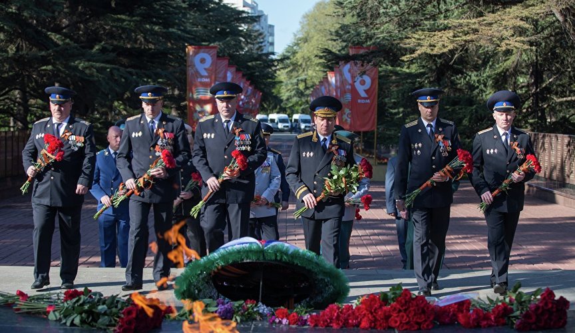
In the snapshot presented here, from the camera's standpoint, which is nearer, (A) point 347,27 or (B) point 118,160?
(B) point 118,160

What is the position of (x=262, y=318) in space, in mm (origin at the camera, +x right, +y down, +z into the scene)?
(-173, 1050, 4996)

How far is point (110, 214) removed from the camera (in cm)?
848

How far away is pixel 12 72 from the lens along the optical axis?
18422 millimetres

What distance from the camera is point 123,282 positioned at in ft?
24.2

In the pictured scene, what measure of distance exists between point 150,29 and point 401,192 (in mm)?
17028

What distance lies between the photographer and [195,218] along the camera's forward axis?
337 inches

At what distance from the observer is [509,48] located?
16078mm

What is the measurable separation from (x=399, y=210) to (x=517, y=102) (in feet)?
5.10

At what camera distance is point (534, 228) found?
44.8 ft

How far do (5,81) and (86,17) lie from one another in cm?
426

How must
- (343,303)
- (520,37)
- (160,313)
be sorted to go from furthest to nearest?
(520,37), (343,303), (160,313)

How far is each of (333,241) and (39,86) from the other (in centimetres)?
1474

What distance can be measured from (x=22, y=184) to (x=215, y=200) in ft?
46.5

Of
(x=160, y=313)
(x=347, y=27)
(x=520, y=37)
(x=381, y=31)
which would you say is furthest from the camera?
(x=347, y=27)

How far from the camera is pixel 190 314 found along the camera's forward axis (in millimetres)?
5035

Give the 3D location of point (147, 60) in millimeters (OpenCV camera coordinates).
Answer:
(-4297, -3236, 22094)

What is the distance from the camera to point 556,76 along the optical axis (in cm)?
2242

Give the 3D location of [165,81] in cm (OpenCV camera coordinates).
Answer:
(-419, -291, 2473)

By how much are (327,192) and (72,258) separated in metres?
2.64

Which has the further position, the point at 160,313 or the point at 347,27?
the point at 347,27

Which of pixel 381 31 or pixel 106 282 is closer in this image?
pixel 106 282

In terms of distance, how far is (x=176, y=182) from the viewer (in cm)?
732
